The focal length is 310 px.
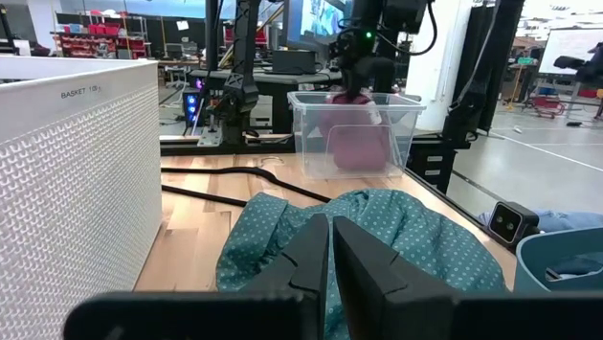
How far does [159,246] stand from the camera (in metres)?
0.386

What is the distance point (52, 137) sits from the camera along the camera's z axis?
0.566 ft

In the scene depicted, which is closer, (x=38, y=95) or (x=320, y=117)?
(x=38, y=95)

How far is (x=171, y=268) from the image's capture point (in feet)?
1.144

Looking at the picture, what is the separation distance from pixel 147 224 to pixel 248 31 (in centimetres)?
45.2

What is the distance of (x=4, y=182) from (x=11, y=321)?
0.066 meters

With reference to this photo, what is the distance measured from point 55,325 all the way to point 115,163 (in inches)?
5.10

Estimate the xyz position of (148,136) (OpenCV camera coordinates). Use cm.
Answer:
(-17.8, -3.9, 36.1)

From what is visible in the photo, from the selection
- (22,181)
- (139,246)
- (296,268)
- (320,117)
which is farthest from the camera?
(320,117)

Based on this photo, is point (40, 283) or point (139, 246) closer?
point (40, 283)

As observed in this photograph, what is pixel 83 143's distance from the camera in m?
0.209

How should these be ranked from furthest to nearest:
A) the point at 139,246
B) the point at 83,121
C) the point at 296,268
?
the point at 139,246 > the point at 83,121 > the point at 296,268

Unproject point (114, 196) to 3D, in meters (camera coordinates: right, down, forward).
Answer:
(-0.159, 0.023, 0.262)

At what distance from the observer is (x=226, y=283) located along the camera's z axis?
11.18 inches

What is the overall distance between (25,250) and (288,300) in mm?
181

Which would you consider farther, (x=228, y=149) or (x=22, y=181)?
(x=228, y=149)

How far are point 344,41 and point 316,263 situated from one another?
2.010ft

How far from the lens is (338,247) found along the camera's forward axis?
0.095 metres

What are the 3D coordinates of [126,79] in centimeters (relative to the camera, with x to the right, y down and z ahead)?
(-16.5, -8.5, 29.1)

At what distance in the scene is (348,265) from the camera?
0.083 meters

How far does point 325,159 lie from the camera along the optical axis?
0.614m

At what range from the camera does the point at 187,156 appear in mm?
689

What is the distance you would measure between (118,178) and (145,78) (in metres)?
0.136
